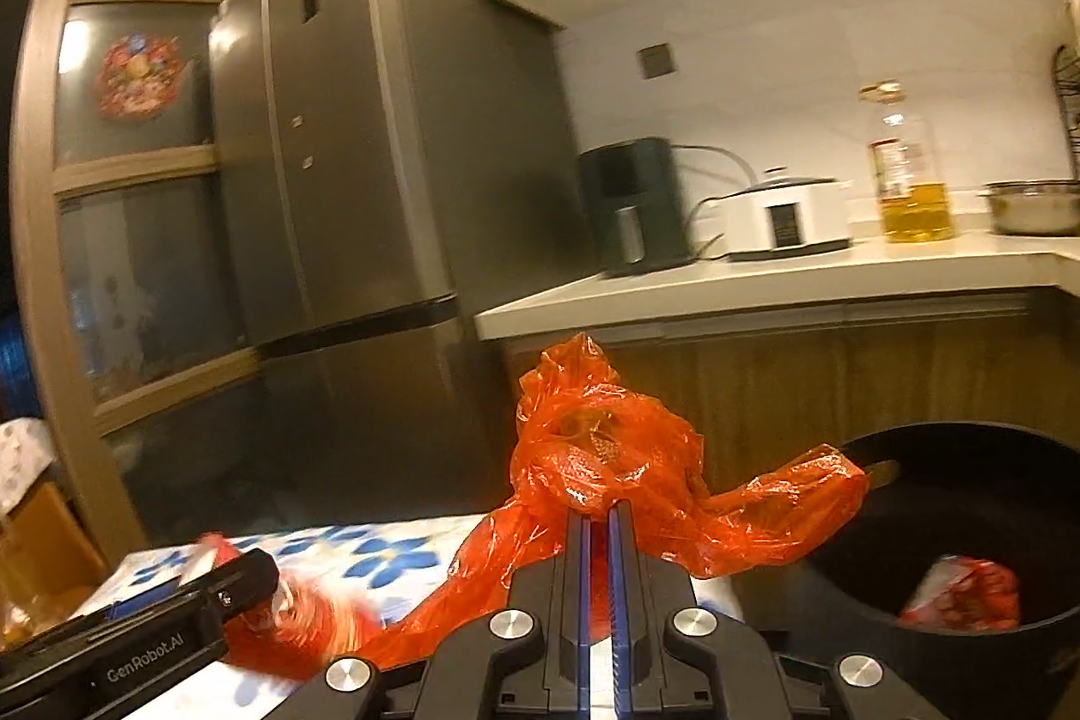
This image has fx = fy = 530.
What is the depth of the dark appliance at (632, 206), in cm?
119.5
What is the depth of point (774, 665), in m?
0.071
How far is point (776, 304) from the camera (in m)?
0.741
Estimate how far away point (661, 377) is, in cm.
87.2
